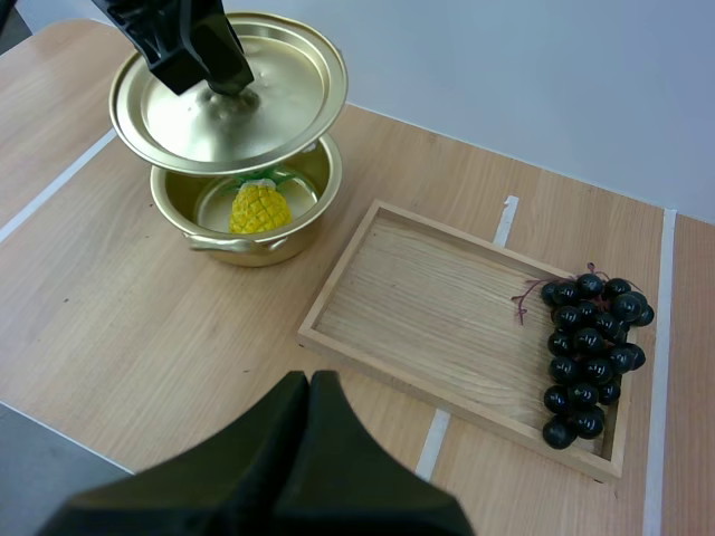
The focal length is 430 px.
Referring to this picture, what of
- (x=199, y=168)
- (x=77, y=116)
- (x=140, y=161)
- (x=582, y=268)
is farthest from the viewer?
(x=77, y=116)

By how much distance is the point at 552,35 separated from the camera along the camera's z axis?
38.3 cm

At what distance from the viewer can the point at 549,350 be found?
34.7 cm

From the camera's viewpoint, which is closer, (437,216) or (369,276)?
(369,276)

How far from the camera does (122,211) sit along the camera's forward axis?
43.8 cm

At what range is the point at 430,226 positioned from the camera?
417mm

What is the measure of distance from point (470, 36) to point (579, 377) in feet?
1.068

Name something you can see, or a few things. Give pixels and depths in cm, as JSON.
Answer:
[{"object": "grapes", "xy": [591, 347], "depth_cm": 32.1}, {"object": "pineapple", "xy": [258, 208], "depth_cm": 38.0}, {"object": "wooden tray", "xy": [369, 280], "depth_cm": 40.0}, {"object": "pot", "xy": [266, 248], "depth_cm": 35.2}, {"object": "lid", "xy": [212, 132], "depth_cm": 30.6}]

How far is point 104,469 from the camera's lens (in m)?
0.320

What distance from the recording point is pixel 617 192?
48.2 cm

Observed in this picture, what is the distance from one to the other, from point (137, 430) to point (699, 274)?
53.4 cm

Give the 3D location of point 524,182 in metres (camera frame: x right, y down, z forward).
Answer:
(0.181, -0.101, 0.484)

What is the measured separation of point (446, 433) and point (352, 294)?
5.55 inches

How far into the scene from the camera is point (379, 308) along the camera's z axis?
0.386 metres

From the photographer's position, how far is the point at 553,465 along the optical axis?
0.330 meters

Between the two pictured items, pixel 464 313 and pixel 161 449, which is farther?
pixel 464 313

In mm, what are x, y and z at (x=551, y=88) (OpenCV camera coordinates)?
(186, -181, 423)

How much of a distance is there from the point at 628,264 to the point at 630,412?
15.4cm
